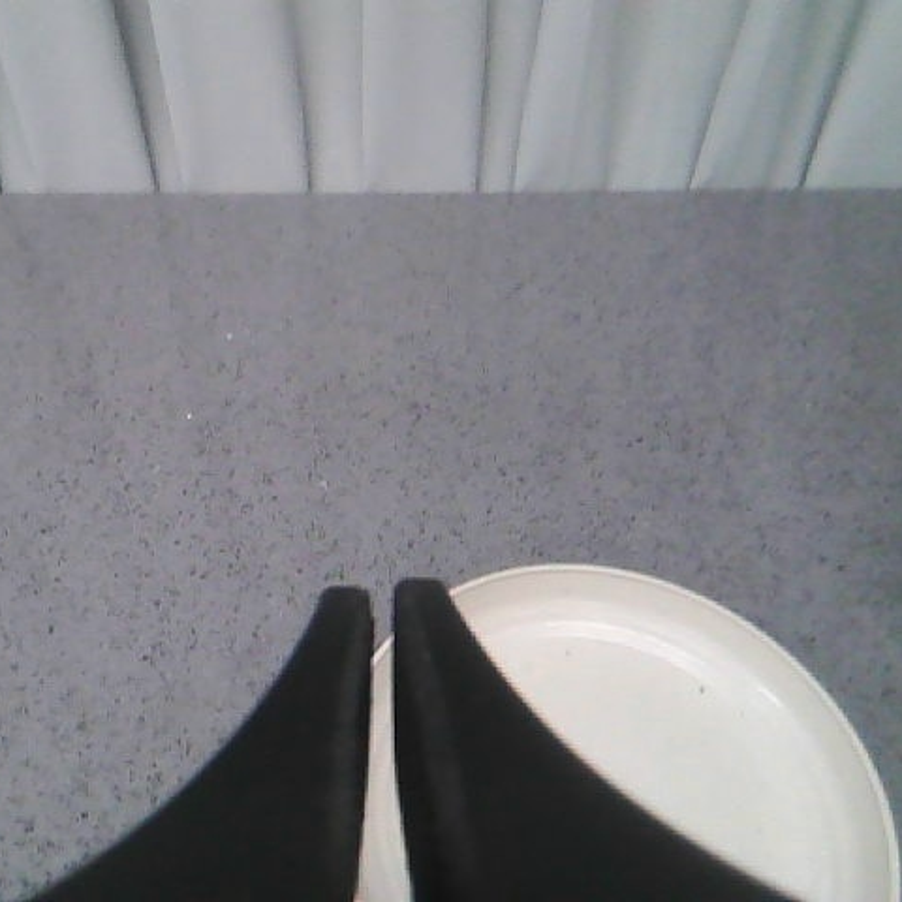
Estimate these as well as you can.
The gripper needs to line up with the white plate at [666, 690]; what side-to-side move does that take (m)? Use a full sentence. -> With respect to the gripper tips, the lateral displacement of the white plate at [666, 690] is 0.121m right.
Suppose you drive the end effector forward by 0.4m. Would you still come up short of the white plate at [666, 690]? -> no
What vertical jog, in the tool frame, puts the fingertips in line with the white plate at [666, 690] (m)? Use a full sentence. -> For the arm to point straight at the white plate at [666, 690], its up/down shift in the gripper's own frame is 0.178m down.
